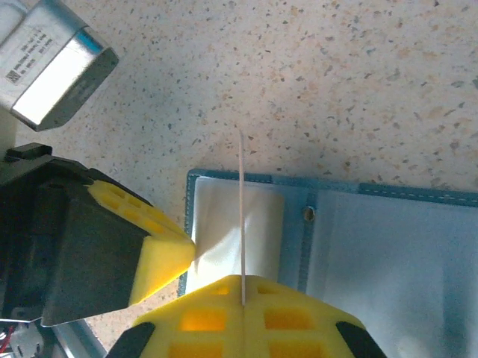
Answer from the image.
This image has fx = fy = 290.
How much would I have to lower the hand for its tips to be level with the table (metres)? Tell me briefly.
The drop is 0.052 m.
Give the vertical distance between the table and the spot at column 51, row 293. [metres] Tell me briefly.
It's 0.077 m up.
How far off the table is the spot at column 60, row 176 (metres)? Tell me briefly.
Its height is 0.067 m.
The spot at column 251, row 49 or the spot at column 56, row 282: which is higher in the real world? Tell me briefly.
The spot at column 56, row 282 is higher.
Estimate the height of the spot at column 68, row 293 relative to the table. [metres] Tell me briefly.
Its height is 0.072 m.
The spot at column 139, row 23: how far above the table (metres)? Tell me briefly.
It's 0.000 m up.
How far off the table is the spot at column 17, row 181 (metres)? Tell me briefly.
It's 0.088 m up.
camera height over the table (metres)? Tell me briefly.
It's 0.128 m up.
